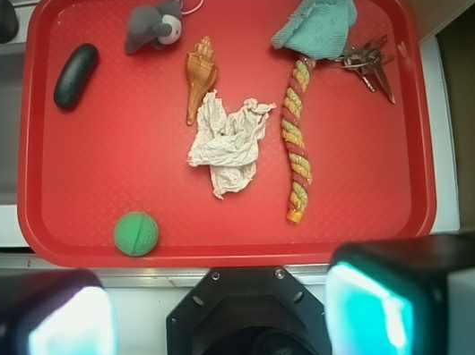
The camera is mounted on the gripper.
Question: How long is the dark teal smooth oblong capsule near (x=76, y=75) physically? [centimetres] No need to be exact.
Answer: close to 8 cm

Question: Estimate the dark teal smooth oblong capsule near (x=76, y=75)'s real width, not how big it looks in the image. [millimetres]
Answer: Around 29 mm, I'd say.

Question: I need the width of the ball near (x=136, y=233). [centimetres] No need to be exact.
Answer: The ball near (x=136, y=233): about 4 cm.

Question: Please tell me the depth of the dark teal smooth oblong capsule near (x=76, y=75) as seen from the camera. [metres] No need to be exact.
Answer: Somewhere near 0.31 m.

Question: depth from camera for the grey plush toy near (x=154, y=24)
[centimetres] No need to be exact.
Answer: Depth: 30 cm.

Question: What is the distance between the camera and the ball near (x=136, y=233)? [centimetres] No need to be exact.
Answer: Somewhere near 28 cm.

